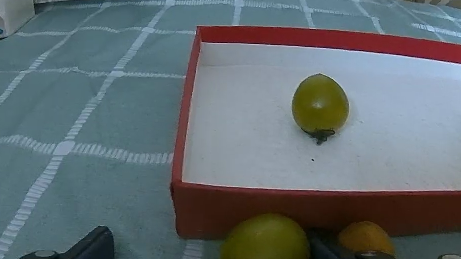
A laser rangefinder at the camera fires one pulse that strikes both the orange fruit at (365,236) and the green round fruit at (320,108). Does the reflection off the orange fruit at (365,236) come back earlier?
yes

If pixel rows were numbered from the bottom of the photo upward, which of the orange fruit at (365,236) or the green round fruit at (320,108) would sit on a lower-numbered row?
the orange fruit

